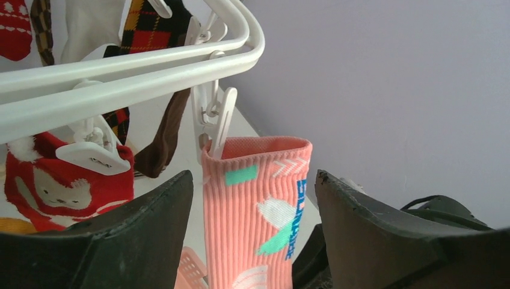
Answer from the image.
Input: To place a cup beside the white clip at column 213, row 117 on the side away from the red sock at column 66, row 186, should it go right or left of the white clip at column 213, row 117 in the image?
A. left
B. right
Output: B. right
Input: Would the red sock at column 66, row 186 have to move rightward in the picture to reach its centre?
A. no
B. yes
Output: B. yes
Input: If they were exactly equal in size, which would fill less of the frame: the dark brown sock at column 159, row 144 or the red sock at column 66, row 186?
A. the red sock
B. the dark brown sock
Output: B. the dark brown sock
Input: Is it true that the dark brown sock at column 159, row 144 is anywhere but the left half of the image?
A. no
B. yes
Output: A. no
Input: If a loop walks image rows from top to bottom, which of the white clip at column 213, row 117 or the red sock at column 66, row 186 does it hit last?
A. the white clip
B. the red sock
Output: B. the red sock
